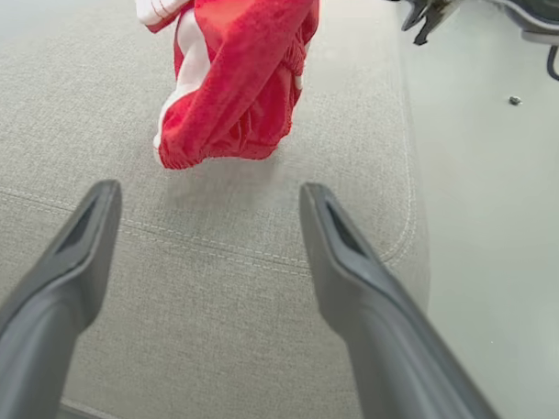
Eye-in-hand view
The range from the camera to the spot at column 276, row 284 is 31.3 centimetres.
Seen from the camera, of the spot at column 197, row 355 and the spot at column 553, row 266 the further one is the spot at column 553, row 266.
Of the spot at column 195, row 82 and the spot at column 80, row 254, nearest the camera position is the spot at column 80, row 254.
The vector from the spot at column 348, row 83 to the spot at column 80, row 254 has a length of 45.6 centimetres.
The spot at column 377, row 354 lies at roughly 7.5 centimetres from the camera.
